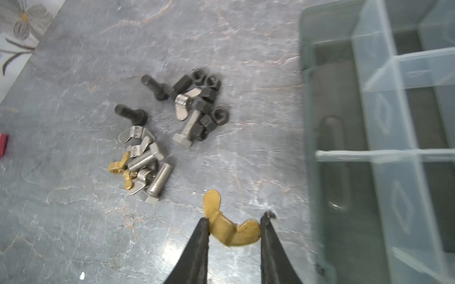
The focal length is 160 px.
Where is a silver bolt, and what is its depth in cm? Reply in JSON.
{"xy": [155, 188], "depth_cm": 20.8}
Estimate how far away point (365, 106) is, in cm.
17.4
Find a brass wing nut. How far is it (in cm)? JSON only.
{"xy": [231, 234], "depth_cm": 9.0}
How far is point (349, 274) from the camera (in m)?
0.149
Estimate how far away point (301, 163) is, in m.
0.183
